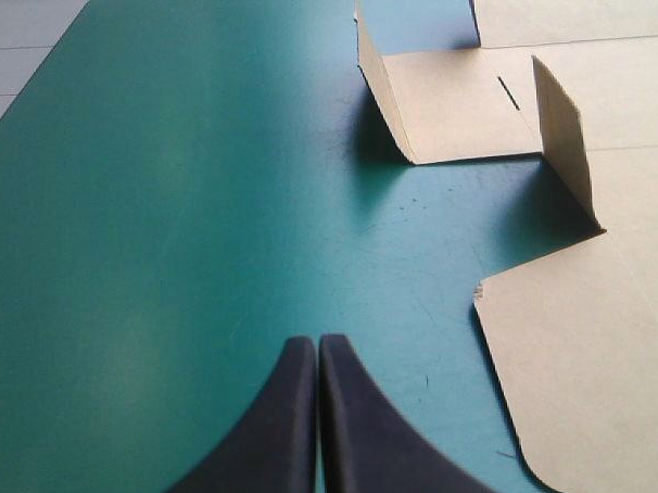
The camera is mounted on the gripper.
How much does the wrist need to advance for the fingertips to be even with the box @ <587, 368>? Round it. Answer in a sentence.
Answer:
Looking down the gripper's axis, the fingertips are behind the box @ <587, 368> by 15cm.
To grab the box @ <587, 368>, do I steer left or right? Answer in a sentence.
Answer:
In this image, the box @ <587, 368> sits on the gripper's right.
